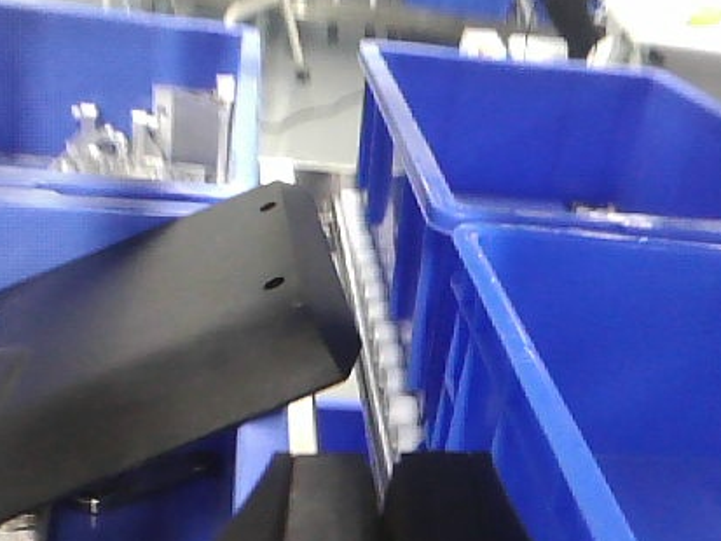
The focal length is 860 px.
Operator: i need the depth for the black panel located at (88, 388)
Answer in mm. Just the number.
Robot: 344
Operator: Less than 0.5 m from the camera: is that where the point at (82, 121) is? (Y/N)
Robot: N
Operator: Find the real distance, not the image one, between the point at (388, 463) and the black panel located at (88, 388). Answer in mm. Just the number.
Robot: 320
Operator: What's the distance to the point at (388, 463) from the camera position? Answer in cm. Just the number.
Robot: 62.3
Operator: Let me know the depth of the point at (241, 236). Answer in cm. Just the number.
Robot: 42.0
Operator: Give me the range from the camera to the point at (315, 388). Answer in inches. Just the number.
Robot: 12.5
